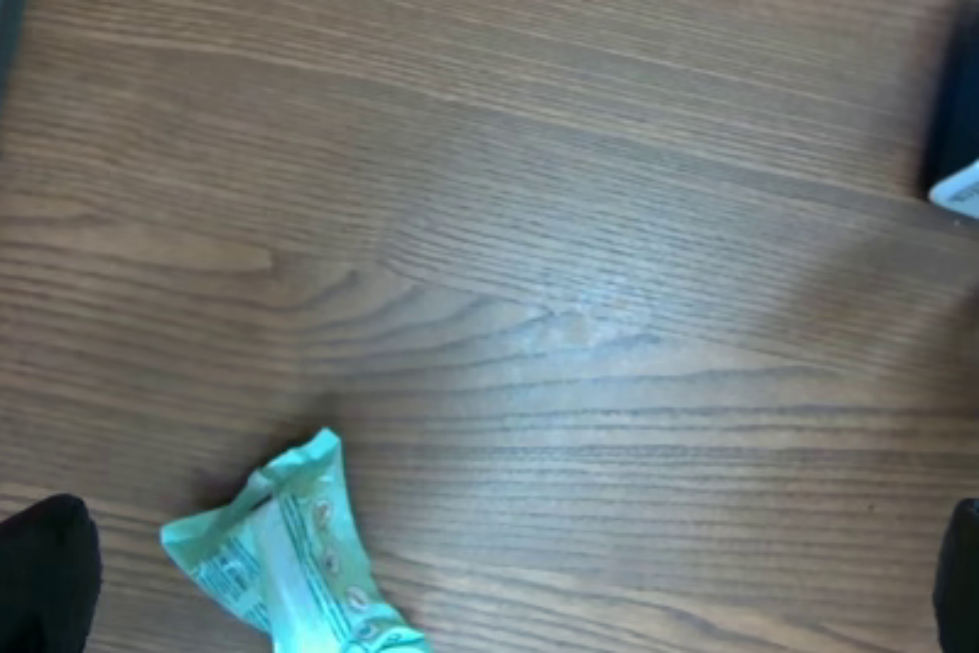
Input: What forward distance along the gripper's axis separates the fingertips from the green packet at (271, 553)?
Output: 0.160m.
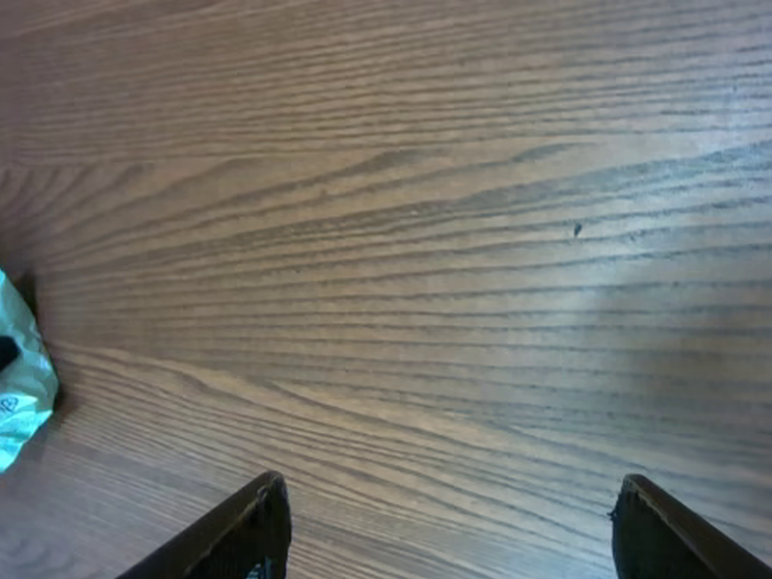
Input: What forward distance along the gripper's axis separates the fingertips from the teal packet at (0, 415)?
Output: 0.224m.
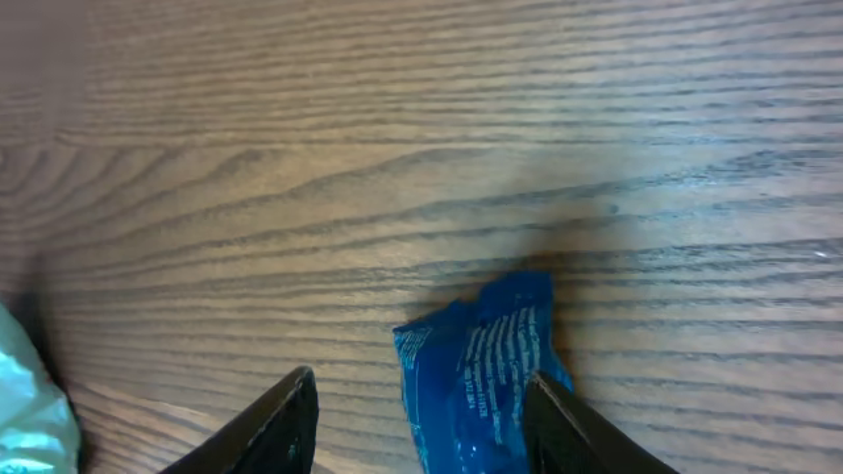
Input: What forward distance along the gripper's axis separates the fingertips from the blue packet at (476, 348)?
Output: 0.026m.
